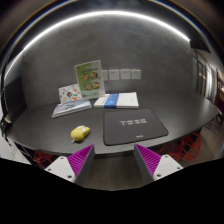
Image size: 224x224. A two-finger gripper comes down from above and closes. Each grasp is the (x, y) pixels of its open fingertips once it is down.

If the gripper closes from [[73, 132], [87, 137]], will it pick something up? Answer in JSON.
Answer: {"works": true}

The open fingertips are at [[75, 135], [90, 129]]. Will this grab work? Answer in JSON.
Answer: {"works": false, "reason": "finger_hits_object"}

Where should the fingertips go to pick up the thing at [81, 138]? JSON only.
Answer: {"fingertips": [[70, 135], [85, 140]]}

